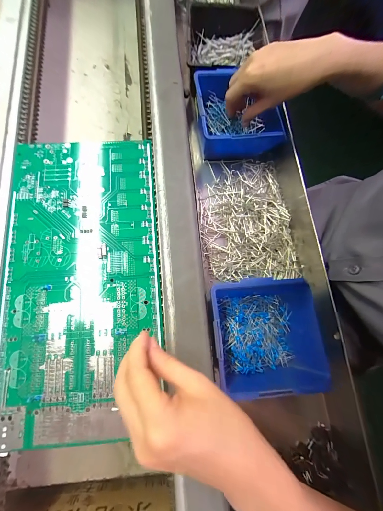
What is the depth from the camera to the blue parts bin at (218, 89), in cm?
34.4
